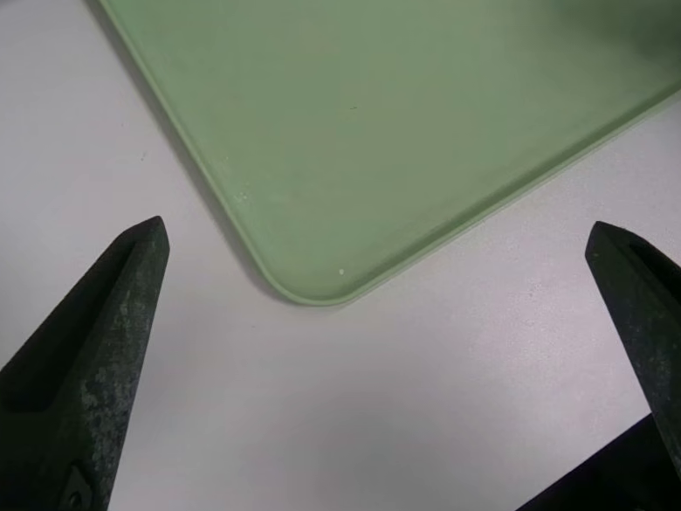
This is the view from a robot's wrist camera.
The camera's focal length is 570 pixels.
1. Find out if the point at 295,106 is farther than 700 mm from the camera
No
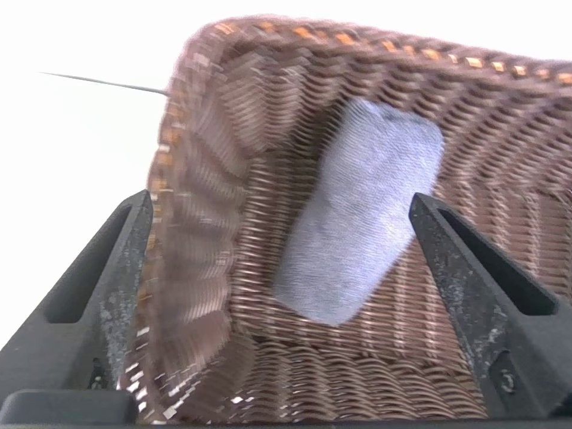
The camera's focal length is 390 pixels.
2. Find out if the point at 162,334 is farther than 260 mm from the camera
No
